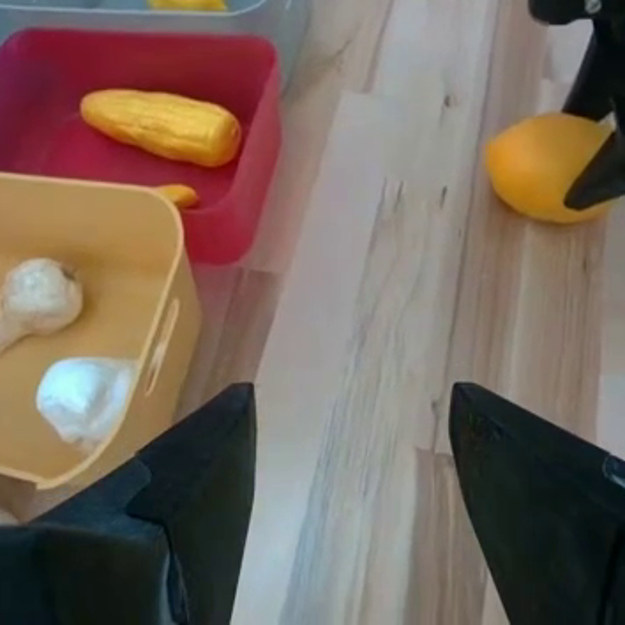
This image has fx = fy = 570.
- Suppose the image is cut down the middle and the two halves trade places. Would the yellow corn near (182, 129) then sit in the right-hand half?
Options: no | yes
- yes
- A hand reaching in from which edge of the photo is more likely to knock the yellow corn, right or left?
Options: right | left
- left
